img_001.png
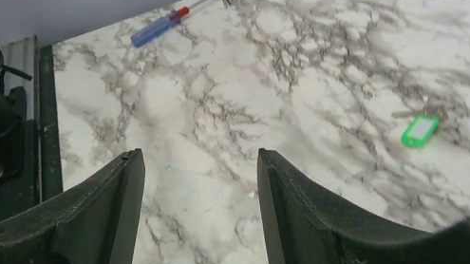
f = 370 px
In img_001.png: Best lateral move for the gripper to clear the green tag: left.
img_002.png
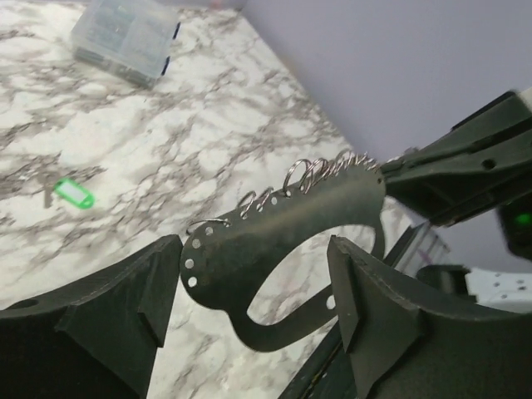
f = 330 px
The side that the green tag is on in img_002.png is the left.
